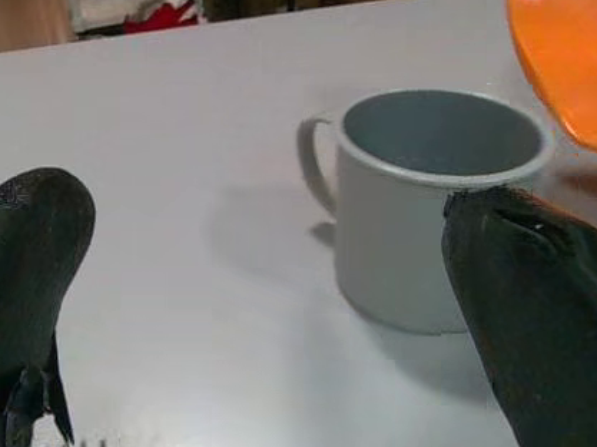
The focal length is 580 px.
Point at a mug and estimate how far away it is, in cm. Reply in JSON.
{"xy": [427, 196], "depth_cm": 20.3}
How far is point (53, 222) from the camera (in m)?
0.084
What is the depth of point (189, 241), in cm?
30.2
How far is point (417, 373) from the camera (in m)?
0.224
